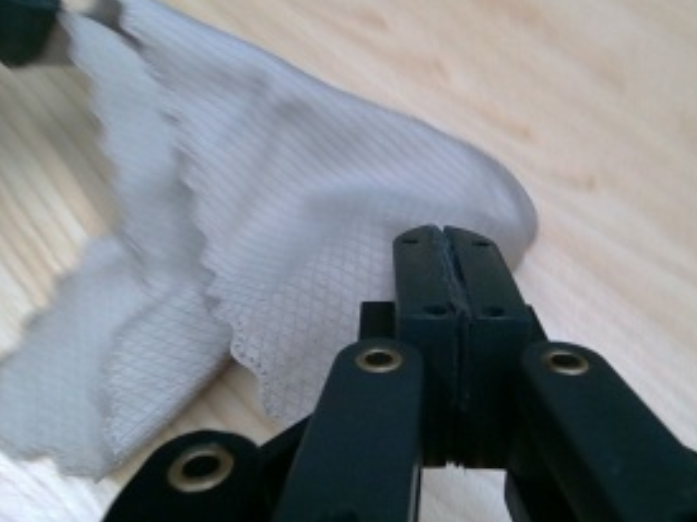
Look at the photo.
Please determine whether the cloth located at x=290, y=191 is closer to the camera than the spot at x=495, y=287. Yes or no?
No

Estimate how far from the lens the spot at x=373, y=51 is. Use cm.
24.0

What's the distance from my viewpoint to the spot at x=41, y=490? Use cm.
15.3

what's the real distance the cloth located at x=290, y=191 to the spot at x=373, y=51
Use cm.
10.9

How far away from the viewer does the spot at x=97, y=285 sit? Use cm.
17.7

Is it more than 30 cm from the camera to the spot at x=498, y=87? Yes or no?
No

